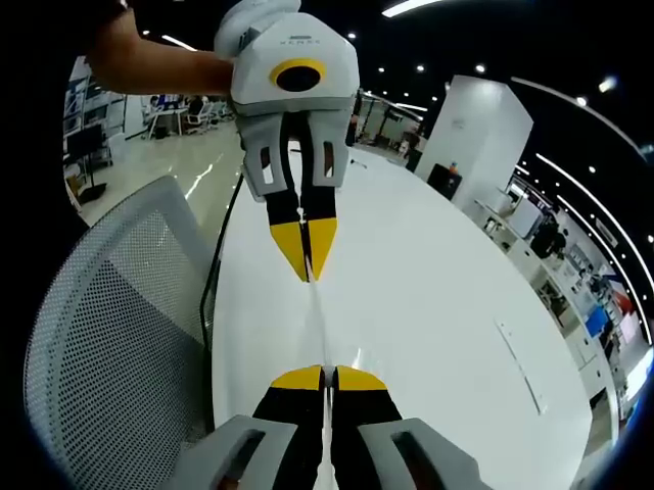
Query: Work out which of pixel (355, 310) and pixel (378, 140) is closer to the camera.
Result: pixel (355, 310)
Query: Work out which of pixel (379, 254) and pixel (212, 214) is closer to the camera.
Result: pixel (379, 254)
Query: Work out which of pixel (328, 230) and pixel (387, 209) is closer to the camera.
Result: pixel (328, 230)
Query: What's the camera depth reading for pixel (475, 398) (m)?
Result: ~0.237 m
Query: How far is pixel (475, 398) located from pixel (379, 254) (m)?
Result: ~0.355 m
